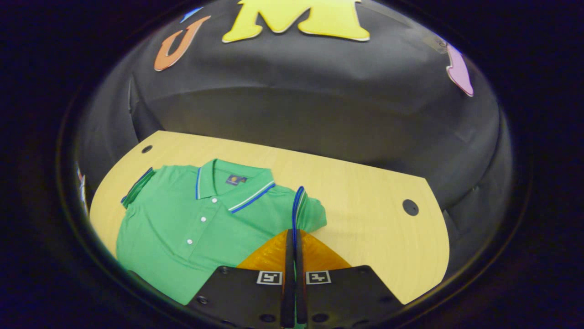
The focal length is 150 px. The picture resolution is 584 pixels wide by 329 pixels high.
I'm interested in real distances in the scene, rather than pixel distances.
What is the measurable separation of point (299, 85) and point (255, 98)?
0.364ft

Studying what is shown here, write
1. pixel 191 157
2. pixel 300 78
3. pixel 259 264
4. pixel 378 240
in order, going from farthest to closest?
pixel 191 157
pixel 300 78
pixel 378 240
pixel 259 264

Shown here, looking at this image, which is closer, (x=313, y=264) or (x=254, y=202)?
(x=313, y=264)

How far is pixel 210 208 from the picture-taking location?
222mm

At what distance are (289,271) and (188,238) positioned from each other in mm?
199

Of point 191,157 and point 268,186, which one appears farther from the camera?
point 191,157

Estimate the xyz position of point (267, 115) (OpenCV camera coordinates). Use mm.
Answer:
(-63, -148, 337)

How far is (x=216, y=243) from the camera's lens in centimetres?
16.9

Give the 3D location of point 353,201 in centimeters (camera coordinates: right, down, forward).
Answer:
(12.3, 7.6, 27.2)

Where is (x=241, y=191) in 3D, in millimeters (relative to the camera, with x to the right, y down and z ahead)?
(-99, 49, 266)

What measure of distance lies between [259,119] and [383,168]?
384 millimetres

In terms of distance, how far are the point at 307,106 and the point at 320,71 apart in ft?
0.32

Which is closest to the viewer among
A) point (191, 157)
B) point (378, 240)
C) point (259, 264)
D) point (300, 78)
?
point (259, 264)

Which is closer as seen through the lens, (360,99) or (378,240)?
(378,240)

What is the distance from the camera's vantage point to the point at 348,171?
35.2 cm

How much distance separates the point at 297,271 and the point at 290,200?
0.644 ft

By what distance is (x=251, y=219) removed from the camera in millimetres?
223

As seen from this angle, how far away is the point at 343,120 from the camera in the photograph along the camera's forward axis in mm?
307

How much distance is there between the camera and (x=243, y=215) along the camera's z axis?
0.745 feet

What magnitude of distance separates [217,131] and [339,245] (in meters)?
0.46

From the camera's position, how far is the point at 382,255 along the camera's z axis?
0.555 feet

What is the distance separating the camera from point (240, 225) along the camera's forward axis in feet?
0.68

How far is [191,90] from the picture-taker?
0.968 feet
